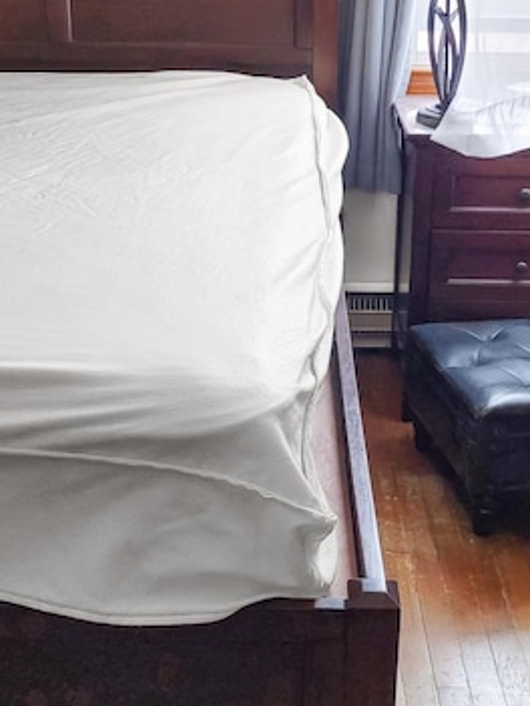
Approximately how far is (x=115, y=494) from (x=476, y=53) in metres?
2.07

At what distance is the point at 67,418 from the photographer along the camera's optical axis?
4.74ft

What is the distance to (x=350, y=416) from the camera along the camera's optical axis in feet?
6.57

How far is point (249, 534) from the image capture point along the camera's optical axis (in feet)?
4.79

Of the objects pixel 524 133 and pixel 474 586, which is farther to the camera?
pixel 524 133

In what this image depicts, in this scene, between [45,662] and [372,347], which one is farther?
[372,347]

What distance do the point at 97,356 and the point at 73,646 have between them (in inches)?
14.1

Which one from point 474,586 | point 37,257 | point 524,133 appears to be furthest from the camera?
point 524,133

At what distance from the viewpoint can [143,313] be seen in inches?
64.1

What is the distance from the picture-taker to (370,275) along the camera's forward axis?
351 cm

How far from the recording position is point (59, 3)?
3056 mm

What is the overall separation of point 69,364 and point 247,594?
0.35 metres

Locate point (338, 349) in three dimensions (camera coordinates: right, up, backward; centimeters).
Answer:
(13, 1, -226)

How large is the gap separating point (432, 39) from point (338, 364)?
1225 millimetres

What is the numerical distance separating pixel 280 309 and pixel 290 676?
0.49 m

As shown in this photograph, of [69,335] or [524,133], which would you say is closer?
[69,335]

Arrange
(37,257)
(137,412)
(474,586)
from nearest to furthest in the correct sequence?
(137,412) < (37,257) < (474,586)

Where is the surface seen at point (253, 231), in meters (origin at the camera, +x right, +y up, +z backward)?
(-0.02, 0.20, -1.98)

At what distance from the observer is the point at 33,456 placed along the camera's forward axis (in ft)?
4.74

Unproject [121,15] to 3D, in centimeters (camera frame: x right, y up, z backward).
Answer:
(-37, 86, -308)

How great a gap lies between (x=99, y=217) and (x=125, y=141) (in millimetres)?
472

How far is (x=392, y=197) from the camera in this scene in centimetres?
343

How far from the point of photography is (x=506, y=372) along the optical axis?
8.90 feet
